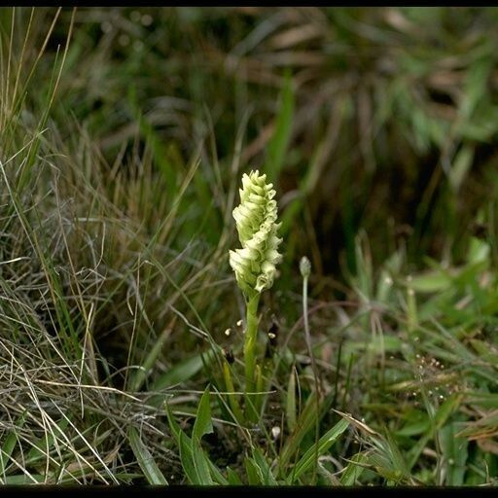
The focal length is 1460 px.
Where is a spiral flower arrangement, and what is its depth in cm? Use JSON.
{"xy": [255, 258], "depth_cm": 77.5}
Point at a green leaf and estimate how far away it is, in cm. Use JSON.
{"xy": [281, 131], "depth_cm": 116.0}
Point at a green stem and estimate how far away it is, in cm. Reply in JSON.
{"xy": [251, 342], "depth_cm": 81.7}
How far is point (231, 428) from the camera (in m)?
0.85
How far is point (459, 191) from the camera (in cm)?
126.3
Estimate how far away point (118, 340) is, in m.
0.91
